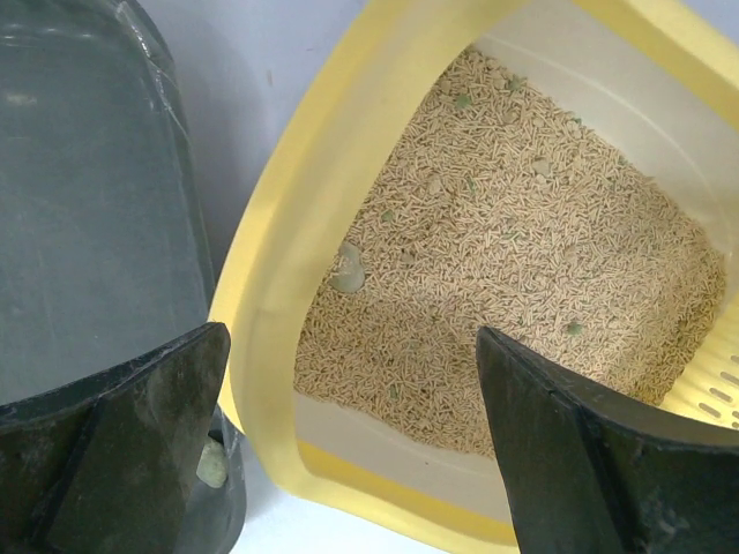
| the dark grey tray seen at (92, 196) z distance from camera | 27 cm |
| the spot at (550, 411) z distance from camera | 11 cm |
| the spot at (522, 413) z distance from camera | 12 cm |
